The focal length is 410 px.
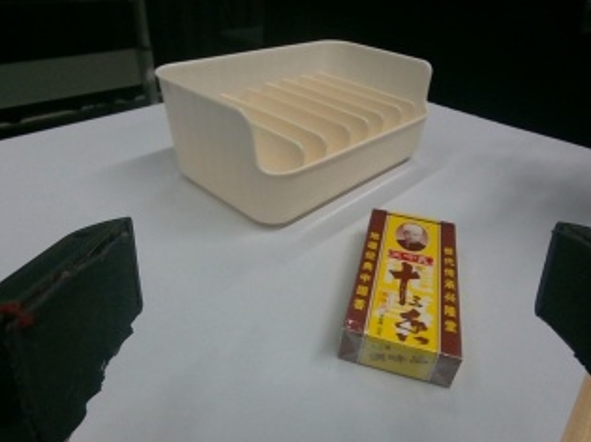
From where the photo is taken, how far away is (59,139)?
0.416 meters

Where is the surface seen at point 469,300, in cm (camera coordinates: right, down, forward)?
(11.0, 5.0, 25.5)

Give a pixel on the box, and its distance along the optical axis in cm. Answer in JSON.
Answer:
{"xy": [402, 294], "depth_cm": 22.2}

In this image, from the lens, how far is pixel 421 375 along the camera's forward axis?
203mm

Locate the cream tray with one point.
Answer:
(297, 118)

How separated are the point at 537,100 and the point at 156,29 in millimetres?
2074

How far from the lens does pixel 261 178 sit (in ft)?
0.901

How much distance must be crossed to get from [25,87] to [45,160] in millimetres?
1472

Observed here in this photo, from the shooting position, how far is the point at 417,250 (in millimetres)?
256

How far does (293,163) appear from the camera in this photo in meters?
0.292

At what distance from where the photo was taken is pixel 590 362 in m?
0.074

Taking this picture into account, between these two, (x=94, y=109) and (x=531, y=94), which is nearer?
(x=531, y=94)

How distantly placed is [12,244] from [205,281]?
0.138 metres

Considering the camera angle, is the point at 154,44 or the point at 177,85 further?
the point at 154,44

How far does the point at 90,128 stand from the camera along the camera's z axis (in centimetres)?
44.1

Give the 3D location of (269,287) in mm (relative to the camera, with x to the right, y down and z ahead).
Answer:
(-16, 42, 255)

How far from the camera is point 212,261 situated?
273mm

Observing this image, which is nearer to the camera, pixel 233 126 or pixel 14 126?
pixel 233 126

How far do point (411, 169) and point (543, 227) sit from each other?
12.7 cm
